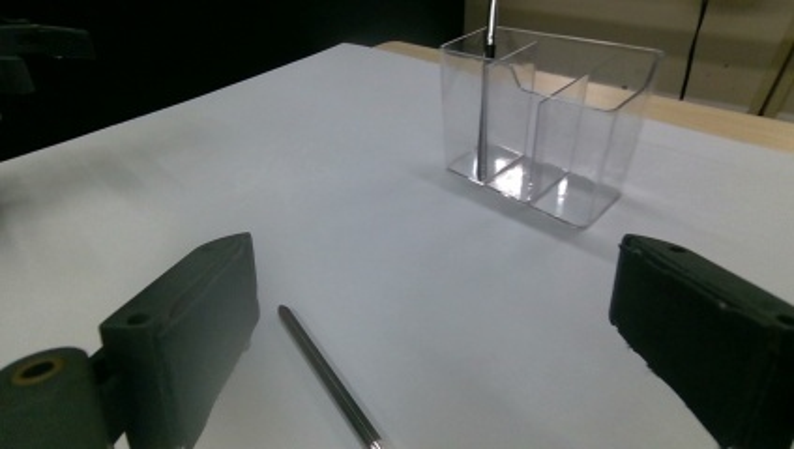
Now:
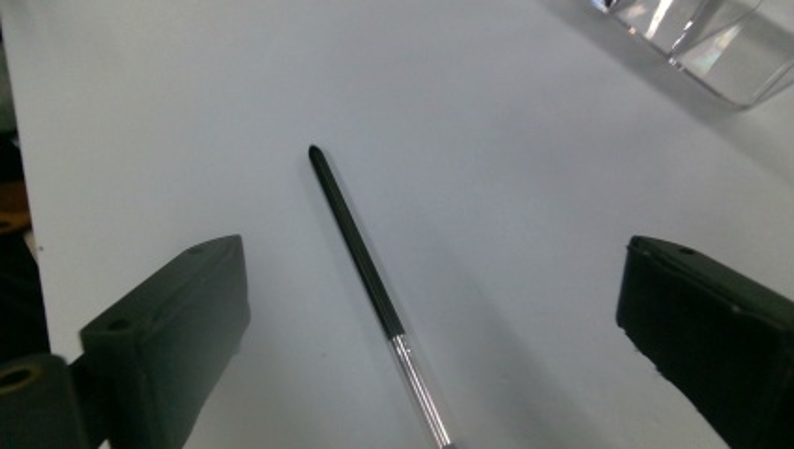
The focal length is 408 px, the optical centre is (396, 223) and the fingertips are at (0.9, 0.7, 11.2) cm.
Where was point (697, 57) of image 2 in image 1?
[546, 202]
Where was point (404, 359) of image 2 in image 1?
out of view
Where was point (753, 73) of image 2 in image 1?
[581, 206]
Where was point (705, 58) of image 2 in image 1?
[552, 202]
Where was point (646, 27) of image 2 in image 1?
[511, 189]
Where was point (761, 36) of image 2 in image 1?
[575, 184]
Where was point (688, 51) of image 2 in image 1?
[539, 199]
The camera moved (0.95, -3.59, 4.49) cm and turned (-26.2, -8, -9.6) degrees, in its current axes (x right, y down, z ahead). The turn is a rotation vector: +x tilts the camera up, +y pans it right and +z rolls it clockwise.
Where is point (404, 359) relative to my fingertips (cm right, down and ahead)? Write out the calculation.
Match in image 1: out of view, so can't triangulate
Estimated depth: about 15.6 cm
Right of the camera = (x - centre x) * depth / focal length = (404 - 396) * 15.6 / 408 = 0.3 cm
Down from the camera = (y - centre y) * depth / focal length = (359 - 223) * 15.6 / 408 = 5.2 cm
From the fingertips = (right, down, depth) - fingertips = (0.3, 5.2, 15.6) - (0.9, 0.7, 11.2) = (-0.6, 4.5, 4.4) cm
Between the fingers? no
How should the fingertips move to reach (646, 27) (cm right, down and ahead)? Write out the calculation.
Match in image 1: (511, 189)
Lens distortion: small, but the point shifts too little to triangulate reliably
Estimated depth: about 20.4 cm
Right of the camera: about 12.7 cm
Down from the camera: about -9.9 cm
From the fingertips = (right, down, depth) - fingertips = (12.7, -9.9, 20.4) - (0.9, 0.7, 11.2) = (11.8, -10.6, 9.2) cm
Between the fingers? no
